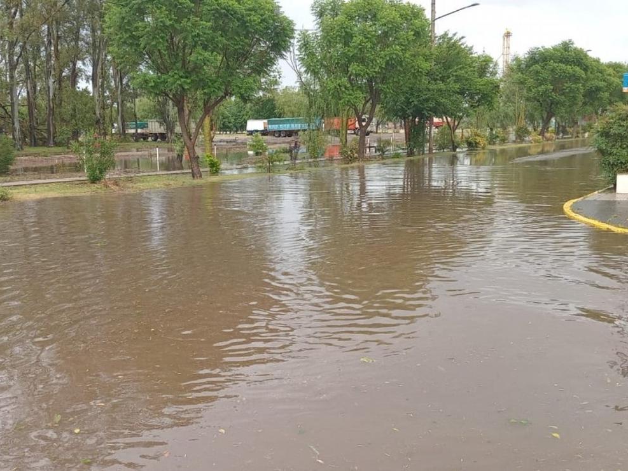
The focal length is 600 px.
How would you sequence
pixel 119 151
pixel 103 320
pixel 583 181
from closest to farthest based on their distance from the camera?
pixel 103 320, pixel 583 181, pixel 119 151

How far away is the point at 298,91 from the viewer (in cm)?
5912

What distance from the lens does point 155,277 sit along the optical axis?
30.0ft

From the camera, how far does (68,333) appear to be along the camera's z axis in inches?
266

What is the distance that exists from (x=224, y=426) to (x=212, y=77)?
21625mm

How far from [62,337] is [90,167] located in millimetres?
17060

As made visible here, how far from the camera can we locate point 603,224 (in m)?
12.6

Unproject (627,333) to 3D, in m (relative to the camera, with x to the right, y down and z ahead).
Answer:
(3.29, 1.03, 6.24)

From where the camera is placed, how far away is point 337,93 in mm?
33946

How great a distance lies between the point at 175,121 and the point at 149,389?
225 feet

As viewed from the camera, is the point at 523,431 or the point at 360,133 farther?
the point at 360,133

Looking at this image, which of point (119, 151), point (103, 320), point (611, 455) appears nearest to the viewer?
point (611, 455)

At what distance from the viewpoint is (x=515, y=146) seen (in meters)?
56.6

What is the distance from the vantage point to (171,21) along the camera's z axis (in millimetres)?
22410

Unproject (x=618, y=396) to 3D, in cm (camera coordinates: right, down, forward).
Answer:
(249, 132, 488)

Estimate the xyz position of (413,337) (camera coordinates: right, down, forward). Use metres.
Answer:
(1.05, 1.07, 6.36)

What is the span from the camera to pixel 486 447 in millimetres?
4196

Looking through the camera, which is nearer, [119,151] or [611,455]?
[611,455]

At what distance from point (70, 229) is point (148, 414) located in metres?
9.88

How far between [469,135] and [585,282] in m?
46.1

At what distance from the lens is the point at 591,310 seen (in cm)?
705

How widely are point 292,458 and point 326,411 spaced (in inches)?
27.3

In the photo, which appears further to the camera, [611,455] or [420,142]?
[420,142]
